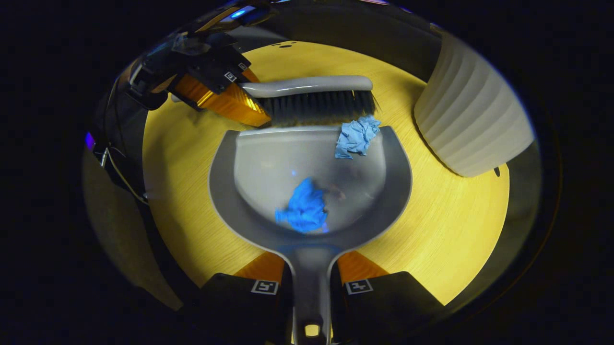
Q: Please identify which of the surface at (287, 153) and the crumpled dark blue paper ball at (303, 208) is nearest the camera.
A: crumpled dark blue paper ball at (303, 208)
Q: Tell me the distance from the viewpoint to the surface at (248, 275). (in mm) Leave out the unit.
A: 74
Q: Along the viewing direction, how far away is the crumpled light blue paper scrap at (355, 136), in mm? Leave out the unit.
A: 167
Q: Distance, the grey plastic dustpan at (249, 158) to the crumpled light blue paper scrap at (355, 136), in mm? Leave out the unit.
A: 128
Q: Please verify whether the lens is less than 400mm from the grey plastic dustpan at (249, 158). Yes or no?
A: Yes.
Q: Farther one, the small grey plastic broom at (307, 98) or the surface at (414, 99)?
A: surface at (414, 99)
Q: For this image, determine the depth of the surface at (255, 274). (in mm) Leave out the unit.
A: 76
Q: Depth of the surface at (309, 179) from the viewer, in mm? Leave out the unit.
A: 162
